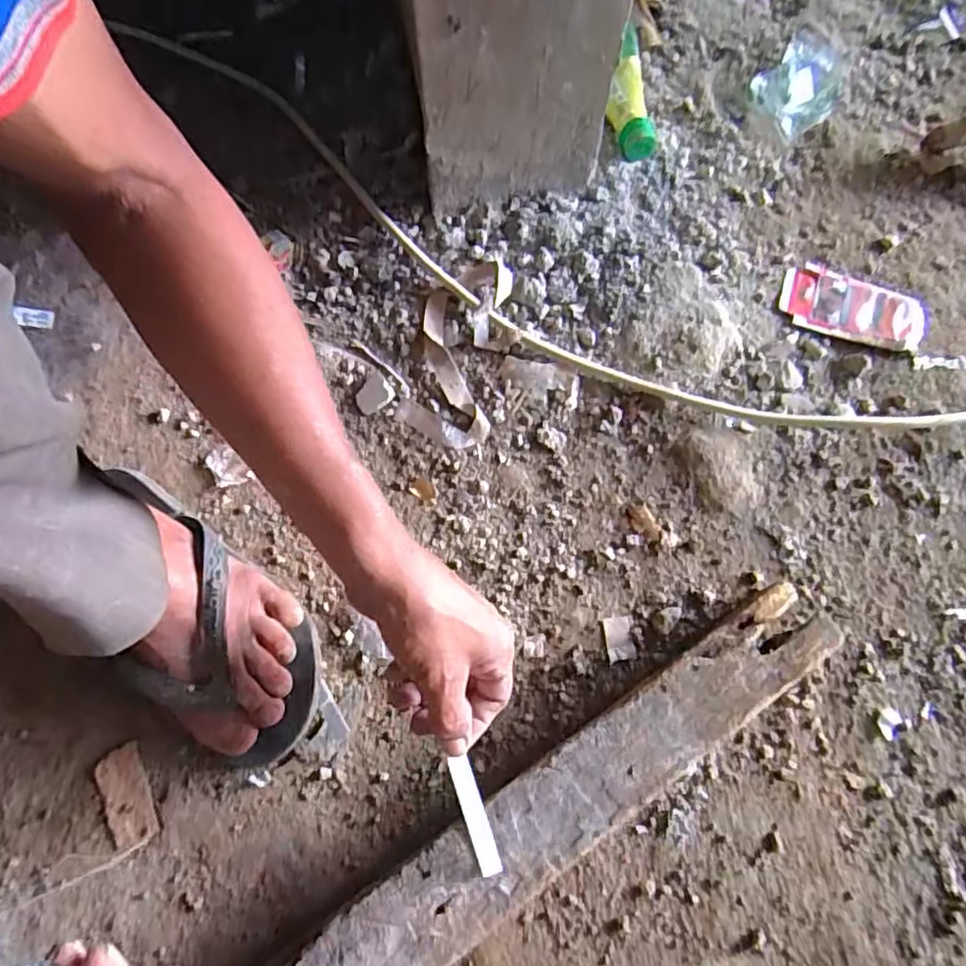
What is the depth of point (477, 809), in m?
0.38
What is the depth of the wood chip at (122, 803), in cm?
43.9
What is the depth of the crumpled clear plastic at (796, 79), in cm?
64.2
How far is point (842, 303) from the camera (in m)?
0.56
